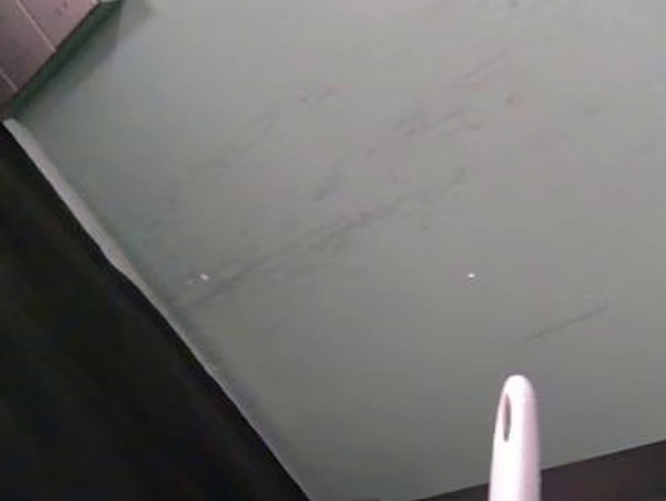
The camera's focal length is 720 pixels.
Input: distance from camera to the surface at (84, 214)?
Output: Maybe 96.0 cm.
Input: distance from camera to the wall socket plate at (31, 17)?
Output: Maybe 81.0 cm.
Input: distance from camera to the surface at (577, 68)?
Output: Maybe 61.3 cm.
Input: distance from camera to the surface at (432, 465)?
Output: Maybe 90.3 cm.
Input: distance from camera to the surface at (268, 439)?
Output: Maybe 101.0 cm.
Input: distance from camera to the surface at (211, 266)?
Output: Maybe 91.5 cm.
